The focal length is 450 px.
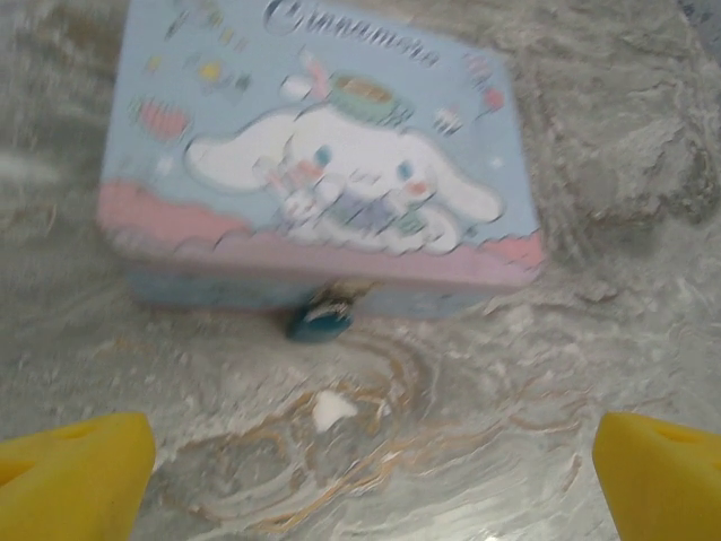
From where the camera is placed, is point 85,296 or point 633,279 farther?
point 633,279

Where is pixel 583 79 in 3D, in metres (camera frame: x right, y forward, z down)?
(0.199, 0.389, -0.170)

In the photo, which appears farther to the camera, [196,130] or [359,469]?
[359,469]

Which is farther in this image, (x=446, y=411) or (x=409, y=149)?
(x=446, y=411)

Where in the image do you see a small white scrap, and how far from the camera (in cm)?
(329, 410), 21.3 cm

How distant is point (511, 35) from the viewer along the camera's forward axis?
0.371 meters

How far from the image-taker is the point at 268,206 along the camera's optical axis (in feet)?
0.506

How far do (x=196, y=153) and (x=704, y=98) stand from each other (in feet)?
1.783

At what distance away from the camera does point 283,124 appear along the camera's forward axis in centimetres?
16.7

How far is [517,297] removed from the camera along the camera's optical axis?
279 mm

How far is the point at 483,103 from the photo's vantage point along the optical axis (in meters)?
0.213

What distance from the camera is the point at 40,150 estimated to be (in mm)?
205

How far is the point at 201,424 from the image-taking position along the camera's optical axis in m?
0.192

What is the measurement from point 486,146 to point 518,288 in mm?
67

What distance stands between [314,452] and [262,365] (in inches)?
1.85

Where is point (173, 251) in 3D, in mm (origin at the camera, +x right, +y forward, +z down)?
(-58, 138, -6)

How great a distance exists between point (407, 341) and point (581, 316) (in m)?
0.133

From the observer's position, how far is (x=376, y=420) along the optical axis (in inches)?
8.66

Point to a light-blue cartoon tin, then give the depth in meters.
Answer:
(316, 169), 0.166 meters
